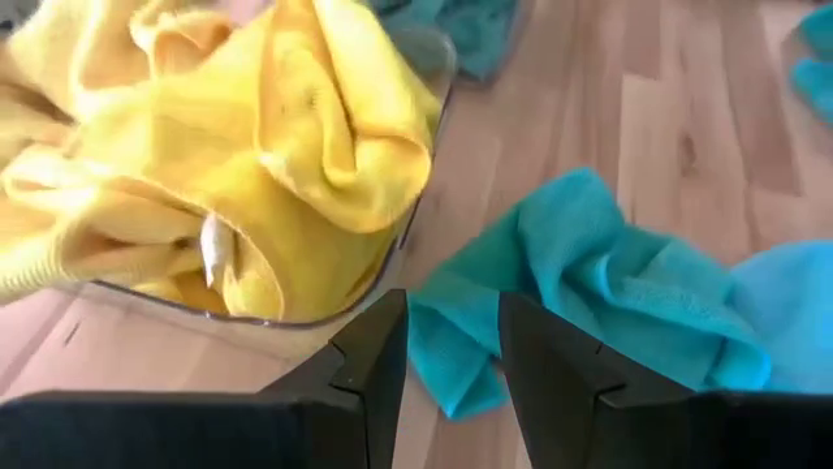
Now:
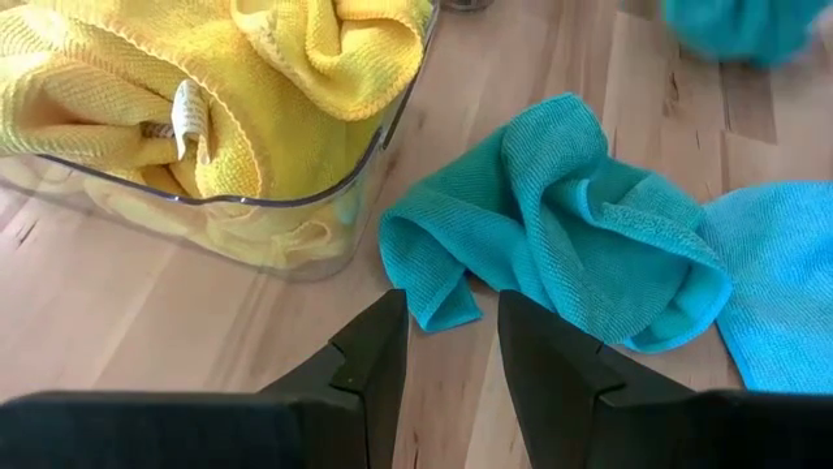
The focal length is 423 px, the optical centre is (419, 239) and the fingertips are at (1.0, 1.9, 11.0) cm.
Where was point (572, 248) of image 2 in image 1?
[599, 330]
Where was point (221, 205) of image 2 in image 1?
[247, 326]
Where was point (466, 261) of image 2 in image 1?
[489, 345]
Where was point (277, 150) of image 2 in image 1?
[298, 271]
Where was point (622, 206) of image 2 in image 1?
[645, 280]
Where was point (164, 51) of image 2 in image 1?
[194, 194]
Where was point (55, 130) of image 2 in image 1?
[99, 259]
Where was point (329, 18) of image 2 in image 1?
[344, 135]
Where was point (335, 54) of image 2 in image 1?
[350, 169]
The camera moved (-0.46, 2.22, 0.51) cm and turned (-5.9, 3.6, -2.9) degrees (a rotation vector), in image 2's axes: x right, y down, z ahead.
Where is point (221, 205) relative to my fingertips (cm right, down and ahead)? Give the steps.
In image 1: (247, 326)
Lens distortion: small
Without the rotation = (247, 326) rotated by (5.9, -3.6, 2.9) degrees = (215, 274)
Shift in y = 274 - 205 = 69 px
Pixels from centre = 274 - 239 = 35 px
Depth = (focal length * move down - pixels from centre * move ahead) / shift = (423 * 2.22 - 35 * 0.51) / 69 = (939.06 - 17.85) / 69 = 921.21 / 69 = 13.4 cm
Right of the camera = (x - centre x) * depth / focal length = (221 - 419) * 13.4 / 423 = -6.3 cm
Down from the camera = (y - centre y) * depth / focal length = (205 - 239) * 13.4 / 423 = -1.1 cm
From the fingertips = (right, down, depth) - fingertips = (-6.3, -1.1, 13.4) - (1.0, 1.9, 11.0) = (-7.3, -3.0, 2.4) cm
If I closed now, would that point be between the fingertips? no
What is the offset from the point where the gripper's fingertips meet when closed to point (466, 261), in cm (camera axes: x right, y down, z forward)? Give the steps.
In image 1: (489, 345)
Lens distortion: small
Without the rotation = (489, 345) rotated by (5.9, -3.6, 2.9) degrees = (457, 302)
Shift in y = 302 - 261 = 41 px
Pixels from centre = 302 - 239 = 63 px
Depth = (focal length * move down - pixels from centre * move ahead) / shift = (423 * 2.22 - 63 * 0.51) / 41 = (939.06 - 32.13) / 41 = 906.93 / 41 = 22.1 cm
Right of the camera = (x - centre x) * depth / focal length = (466 - 419) * 22.1 / 423 = 2.5 cm
Down from the camera = (y - centre y) * depth / focal length = (261 - 239) * 22.1 / 423 = 1.1 cm
From the fingertips = (right, down, depth) - fingertips = (2.5, 1.1, 22.1) - (1.0, 1.9, 11.0) = (1.5, -0.8, 11.1) cm
If I closed now, would that point be between the fingertips? no
